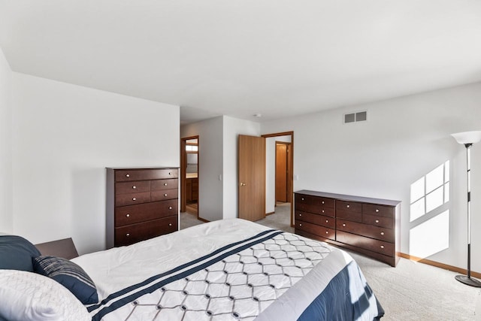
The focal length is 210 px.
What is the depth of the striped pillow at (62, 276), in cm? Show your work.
Opposite edges: (32, 258), (98, 302)
True size ≈ 43.6 cm
Size in pixels = √((98 − 32)² + (302 − 258)²) = 79 px
Distance from the camera = focal length × true size / size in pixels = 210 × 43.6 / 79 = 115.9 cm
